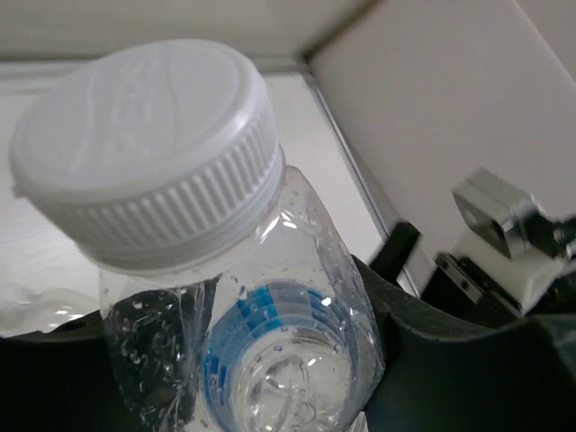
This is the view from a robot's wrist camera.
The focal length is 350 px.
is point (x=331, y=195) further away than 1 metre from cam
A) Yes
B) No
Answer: B
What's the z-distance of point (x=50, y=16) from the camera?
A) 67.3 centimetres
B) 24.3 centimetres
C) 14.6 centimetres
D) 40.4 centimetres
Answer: D
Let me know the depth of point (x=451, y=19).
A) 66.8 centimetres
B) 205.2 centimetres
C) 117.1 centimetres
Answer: A
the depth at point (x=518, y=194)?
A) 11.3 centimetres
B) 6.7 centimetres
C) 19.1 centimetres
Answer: C
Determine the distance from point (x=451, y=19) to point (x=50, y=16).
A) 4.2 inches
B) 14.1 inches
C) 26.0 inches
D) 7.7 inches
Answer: C
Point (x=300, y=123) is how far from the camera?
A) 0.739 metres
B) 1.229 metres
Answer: A
